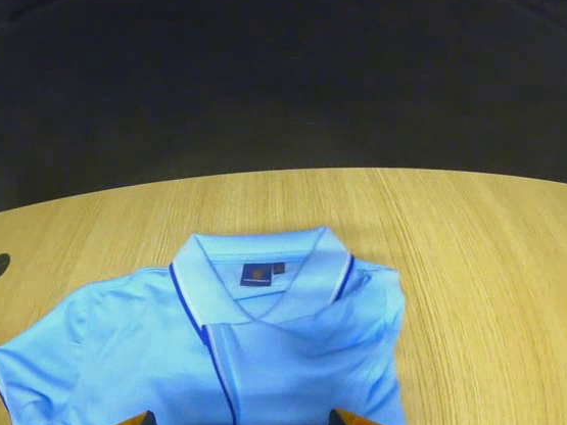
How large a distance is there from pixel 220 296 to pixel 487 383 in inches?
10.25

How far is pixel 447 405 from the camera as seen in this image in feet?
0.640

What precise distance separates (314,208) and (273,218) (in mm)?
50

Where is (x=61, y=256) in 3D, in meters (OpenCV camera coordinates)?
(-0.278, 0.051, 0.341)

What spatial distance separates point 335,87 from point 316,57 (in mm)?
46

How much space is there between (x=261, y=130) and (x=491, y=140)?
0.313 m

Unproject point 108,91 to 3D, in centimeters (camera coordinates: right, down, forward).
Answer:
(-18.4, -16.7, 30.9)

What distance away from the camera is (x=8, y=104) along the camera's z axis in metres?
0.278

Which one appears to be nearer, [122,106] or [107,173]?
[122,106]

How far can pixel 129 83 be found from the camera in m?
0.307

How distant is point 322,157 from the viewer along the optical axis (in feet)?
1.397

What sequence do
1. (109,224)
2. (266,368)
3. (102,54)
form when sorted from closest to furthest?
(266,368) < (102,54) < (109,224)

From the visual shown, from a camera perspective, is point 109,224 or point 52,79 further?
point 109,224

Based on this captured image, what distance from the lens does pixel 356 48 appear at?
29.6 centimetres

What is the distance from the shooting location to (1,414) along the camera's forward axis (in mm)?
174

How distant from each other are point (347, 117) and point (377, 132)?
45 mm

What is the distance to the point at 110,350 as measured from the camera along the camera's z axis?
0.239 metres

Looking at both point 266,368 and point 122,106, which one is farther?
point 122,106

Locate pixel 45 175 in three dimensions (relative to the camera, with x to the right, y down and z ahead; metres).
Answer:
(-0.337, -0.083, 0.384)

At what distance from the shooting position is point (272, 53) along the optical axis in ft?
0.987

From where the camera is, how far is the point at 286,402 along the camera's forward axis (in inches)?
7.88

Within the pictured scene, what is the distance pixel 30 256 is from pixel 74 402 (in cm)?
25.5

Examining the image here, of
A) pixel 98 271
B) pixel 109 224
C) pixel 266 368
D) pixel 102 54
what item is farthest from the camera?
pixel 109 224
